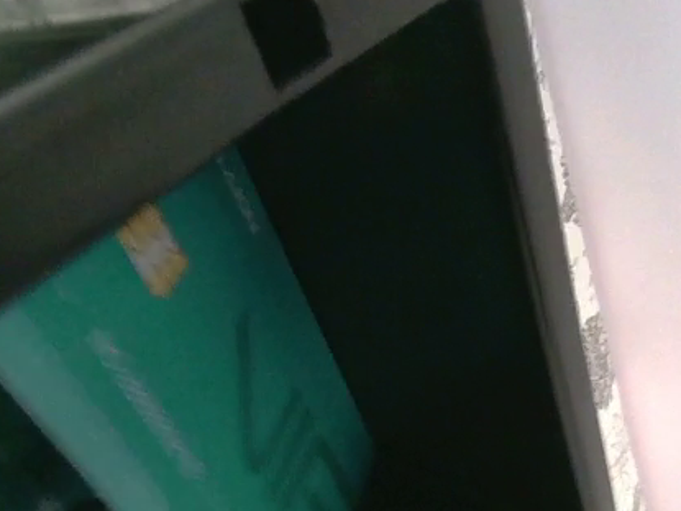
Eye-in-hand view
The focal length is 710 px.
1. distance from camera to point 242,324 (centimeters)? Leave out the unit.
12.0
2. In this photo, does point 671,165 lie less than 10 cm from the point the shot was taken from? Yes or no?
no
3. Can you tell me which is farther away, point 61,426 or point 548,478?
point 548,478
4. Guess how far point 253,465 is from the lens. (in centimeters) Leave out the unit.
12.3
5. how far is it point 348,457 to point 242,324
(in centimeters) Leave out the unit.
4.3
